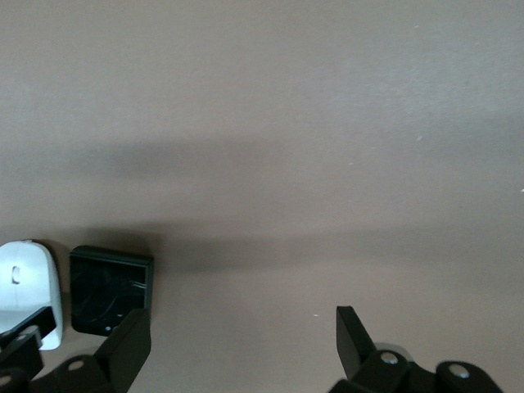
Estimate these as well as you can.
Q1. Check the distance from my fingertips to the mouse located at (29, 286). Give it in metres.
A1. I estimate 0.232 metres.

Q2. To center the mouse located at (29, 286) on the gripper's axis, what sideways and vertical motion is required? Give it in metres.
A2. You'd move 0.198 metres to the left and 0.034 metres down.

